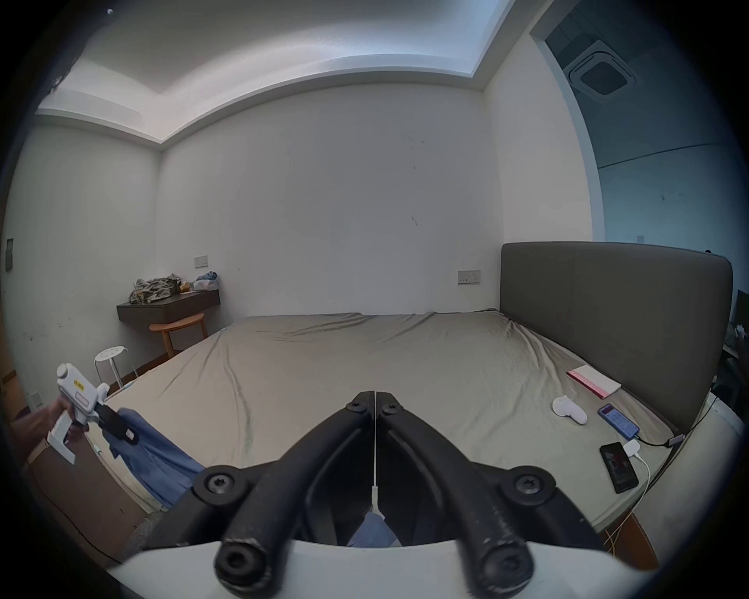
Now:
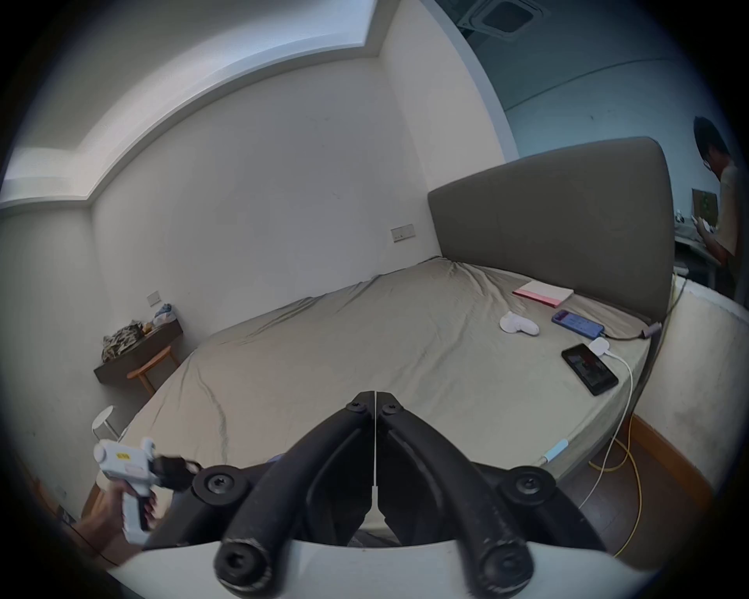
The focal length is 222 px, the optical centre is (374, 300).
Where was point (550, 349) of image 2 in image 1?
[591, 441]
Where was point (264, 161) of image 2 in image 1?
[352, 166]
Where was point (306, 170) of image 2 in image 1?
[391, 187]
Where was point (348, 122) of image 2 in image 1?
[443, 151]
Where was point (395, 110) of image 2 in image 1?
[489, 152]
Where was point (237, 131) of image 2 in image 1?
[331, 127]
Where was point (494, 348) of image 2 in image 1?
[543, 428]
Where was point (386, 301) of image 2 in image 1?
[441, 345]
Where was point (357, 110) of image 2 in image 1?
[454, 142]
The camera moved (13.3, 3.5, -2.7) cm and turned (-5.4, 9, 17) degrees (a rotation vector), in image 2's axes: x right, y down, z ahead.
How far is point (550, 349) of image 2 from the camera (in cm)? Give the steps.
Match in image 1: (591, 441)
Lens distortion: too large to triangulate
Depth ≈ 44.2 cm
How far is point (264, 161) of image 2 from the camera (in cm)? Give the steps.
Match in image 1: (352, 166)
Lens distortion: too large to triangulate
Depth ≈ 125.2 cm
